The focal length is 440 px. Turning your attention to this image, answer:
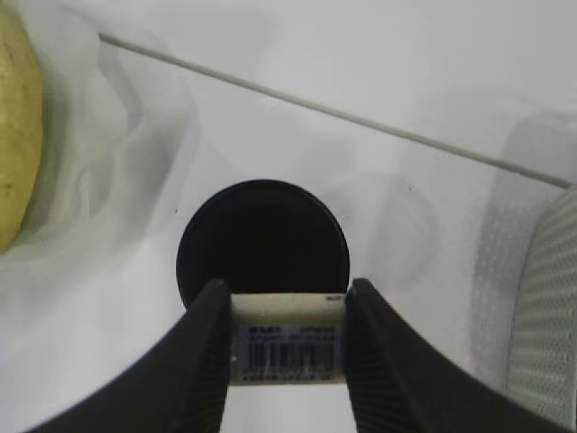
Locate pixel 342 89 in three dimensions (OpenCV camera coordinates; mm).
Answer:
(41, -87, 353)

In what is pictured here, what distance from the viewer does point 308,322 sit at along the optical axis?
0.371 ft

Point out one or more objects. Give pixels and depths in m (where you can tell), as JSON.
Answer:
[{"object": "plate", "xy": [116, 135], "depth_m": 0.304}, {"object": "white eraser", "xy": [289, 354], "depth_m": 0.112}, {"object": "basket", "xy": [550, 306], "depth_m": 0.253}, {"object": "black mesh pen holder", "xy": [261, 246]}]

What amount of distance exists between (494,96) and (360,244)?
16.3 cm

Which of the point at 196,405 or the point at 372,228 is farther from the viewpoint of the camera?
the point at 372,228

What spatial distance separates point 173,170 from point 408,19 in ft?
0.750

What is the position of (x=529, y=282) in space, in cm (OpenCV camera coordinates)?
(15.8, 5.5, 29.5)

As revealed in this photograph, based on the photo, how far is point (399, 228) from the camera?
0.323 meters

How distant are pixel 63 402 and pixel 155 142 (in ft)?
0.609

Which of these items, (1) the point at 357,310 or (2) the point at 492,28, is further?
(2) the point at 492,28

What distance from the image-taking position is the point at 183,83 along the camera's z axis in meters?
0.352

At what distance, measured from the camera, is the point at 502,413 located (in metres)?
0.063

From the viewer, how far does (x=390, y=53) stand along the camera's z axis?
36.2cm

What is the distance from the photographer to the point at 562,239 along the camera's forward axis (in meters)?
0.265

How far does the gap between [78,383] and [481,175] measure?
1.037ft

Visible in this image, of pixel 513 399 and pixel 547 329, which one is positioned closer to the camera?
pixel 547 329

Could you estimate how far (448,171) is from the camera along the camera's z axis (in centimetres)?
33.6

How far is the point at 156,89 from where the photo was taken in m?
0.350
